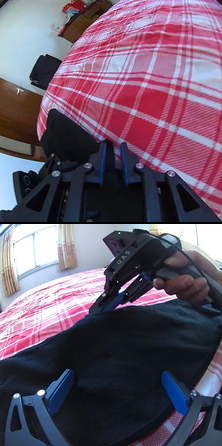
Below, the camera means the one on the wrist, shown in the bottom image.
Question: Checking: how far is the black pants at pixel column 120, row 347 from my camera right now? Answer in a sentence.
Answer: The image puts the black pants at pixel column 120, row 347 at a depth of 12.4 centimetres.

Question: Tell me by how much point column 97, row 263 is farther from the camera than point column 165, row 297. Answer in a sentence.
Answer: Relative to the camera, point column 97, row 263 is deeper than point column 165, row 297 by 163.5 centimetres.

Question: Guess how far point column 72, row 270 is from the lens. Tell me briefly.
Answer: The depth of point column 72, row 270 is 175.0 centimetres.

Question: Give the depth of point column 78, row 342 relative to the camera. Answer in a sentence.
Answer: The camera is separated from point column 78, row 342 by 12.7 centimetres.

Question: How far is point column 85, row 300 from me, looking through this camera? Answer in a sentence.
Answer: The distance from the camera to point column 85, row 300 is 25.3 centimetres.

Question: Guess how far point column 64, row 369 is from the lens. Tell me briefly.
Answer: Point column 64, row 369 is at a depth of 10.6 centimetres.

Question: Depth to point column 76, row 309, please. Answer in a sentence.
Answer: The estimated depth of point column 76, row 309 from the camera is 21.8 centimetres.

